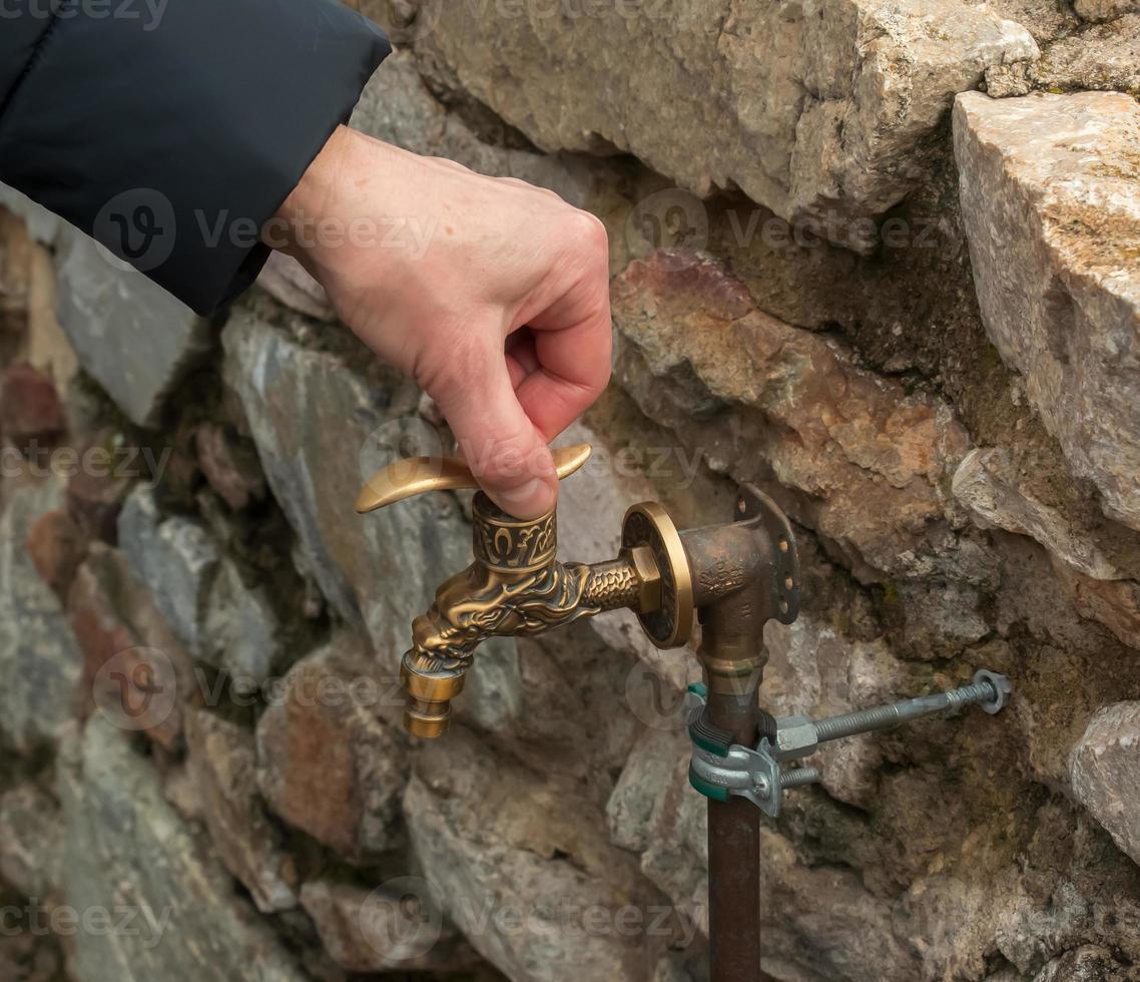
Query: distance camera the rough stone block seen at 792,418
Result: 70.8 cm.
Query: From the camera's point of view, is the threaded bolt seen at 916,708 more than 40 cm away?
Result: Yes.
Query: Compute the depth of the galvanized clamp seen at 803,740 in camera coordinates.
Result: 66.8 cm.
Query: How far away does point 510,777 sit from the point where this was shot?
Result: 91.2 cm.
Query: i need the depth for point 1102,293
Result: 56.9 cm.
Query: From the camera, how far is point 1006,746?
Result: 68.3 cm.
